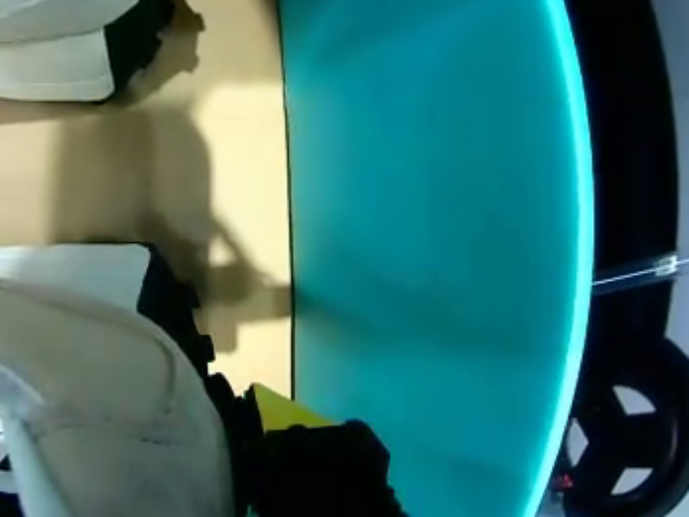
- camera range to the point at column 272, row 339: 19 centimeters.
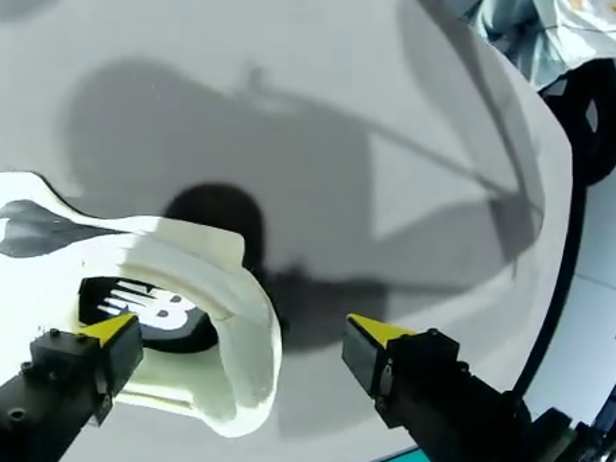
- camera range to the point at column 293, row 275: 21 centimeters.
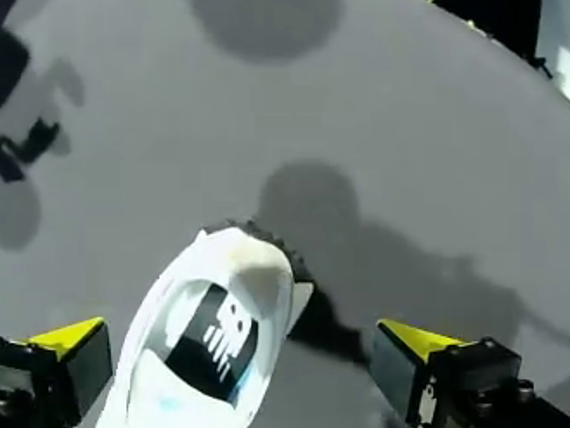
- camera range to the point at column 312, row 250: 27 centimeters.
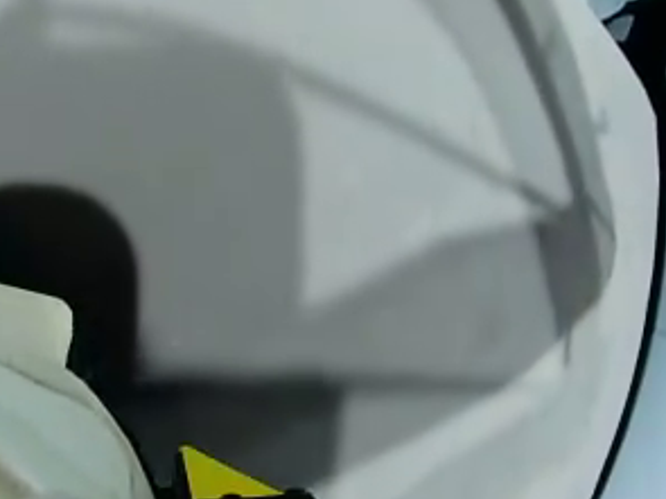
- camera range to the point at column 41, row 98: 12 centimeters.
